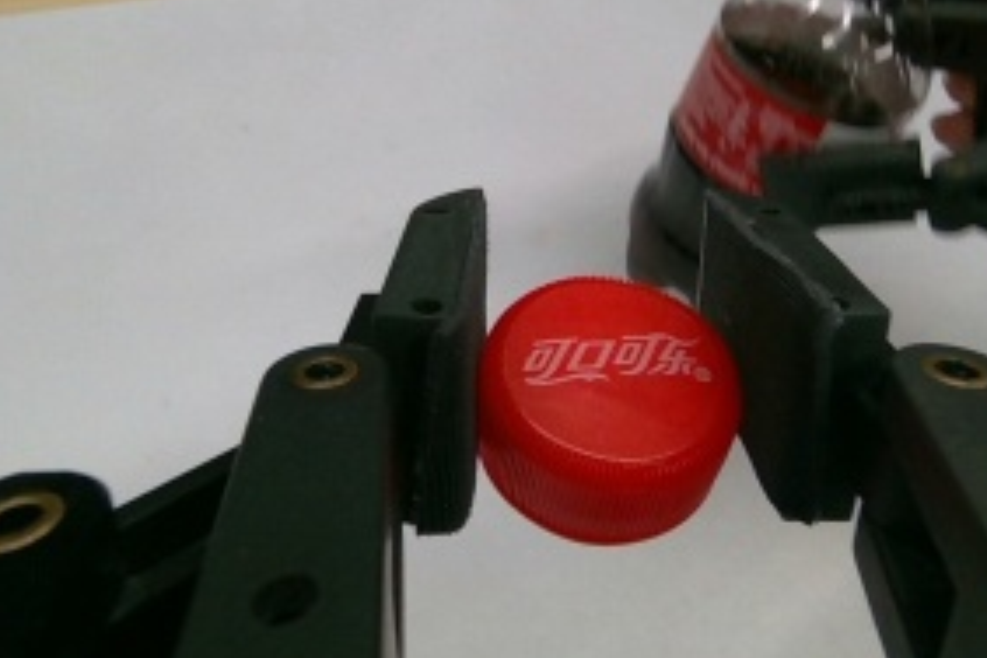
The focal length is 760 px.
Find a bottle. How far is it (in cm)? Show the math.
Position in the image: (803, 82)
Opposite edges: (720, 18), (914, 107)
Span in the image = sqrt((914 - 720)^2 + (107 - 18)^2) = 213 px
Real span ≈ 6.0 cm
Distance = focal length * real span / span in the image = 760 * 6.0 / 213 = 21.4 cm
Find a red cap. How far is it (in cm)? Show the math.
Position in the image: (610, 404)
Opposite edges: (610, 281), (610, 540)
Span in the image = 540 - 281 = 259 px
Real span ≈ 3.3 cm
Distance = focal length * real span / span in the image = 760 * 3.3 / 259 = 9.7 cm
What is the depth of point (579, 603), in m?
0.237
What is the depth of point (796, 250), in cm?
9.0
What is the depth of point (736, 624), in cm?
24.4
